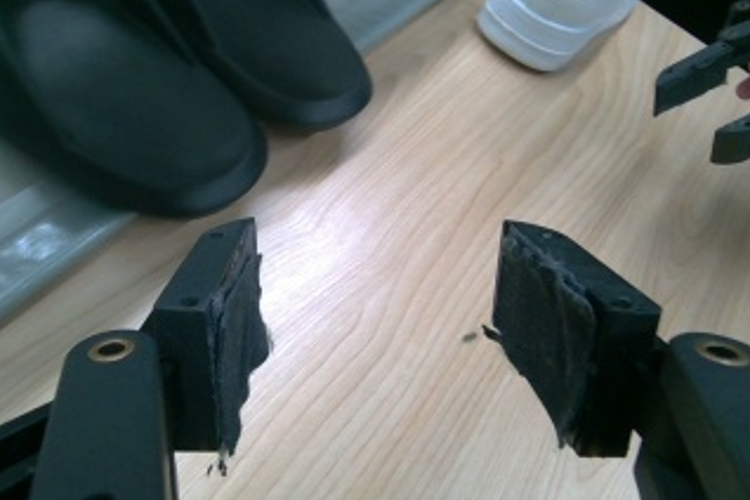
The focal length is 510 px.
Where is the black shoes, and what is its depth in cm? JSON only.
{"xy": [147, 76], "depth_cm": 25.0}
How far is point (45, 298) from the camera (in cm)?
22.1
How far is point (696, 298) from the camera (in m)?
0.323
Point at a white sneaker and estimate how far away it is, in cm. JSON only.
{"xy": [557, 10], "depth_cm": 35.8}
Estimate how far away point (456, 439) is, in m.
0.236
